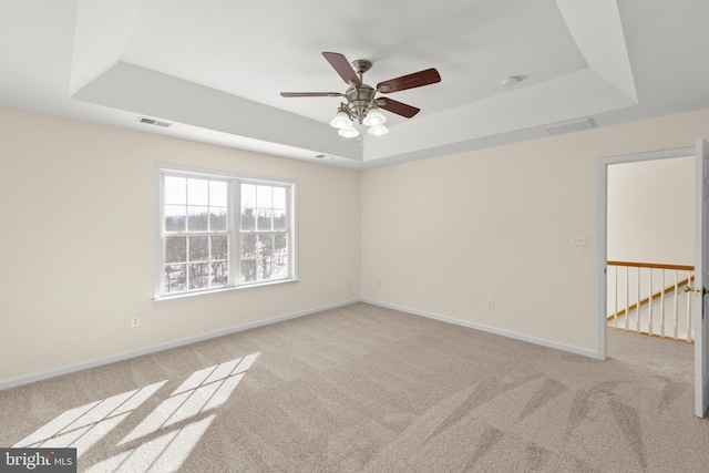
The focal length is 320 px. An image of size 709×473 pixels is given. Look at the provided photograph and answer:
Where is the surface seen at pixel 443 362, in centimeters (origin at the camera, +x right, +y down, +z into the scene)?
(93, 131, 331)

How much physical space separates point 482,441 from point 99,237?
152 inches

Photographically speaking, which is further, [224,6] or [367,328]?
[367,328]

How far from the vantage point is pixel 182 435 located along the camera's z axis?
2139 mm

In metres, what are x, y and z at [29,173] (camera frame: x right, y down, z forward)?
(-2.93, -0.57, 2.88)

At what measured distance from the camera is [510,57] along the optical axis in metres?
2.72

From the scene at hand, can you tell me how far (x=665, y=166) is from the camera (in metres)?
4.69

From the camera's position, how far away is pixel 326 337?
13.4 feet

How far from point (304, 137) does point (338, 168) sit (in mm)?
1383

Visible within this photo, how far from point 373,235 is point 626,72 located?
13.0ft

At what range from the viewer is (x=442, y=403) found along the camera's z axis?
8.28 ft

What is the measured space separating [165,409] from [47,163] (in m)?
2.50

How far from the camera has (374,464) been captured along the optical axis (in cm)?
187

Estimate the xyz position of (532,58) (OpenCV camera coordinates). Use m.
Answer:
(1.53, -1.53, 2.74)

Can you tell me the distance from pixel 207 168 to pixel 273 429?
10.2ft

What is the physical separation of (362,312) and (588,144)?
3.73 m

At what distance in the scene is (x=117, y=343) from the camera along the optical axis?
337 centimetres

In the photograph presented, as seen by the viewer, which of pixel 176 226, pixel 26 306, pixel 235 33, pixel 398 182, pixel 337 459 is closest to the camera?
pixel 337 459

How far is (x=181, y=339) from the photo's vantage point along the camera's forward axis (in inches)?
150

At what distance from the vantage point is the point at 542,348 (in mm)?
3719

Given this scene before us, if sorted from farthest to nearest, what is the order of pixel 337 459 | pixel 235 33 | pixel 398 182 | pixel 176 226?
pixel 398 182 > pixel 176 226 > pixel 235 33 > pixel 337 459

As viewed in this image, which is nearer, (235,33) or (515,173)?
(235,33)

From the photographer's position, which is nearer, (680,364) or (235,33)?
(235,33)
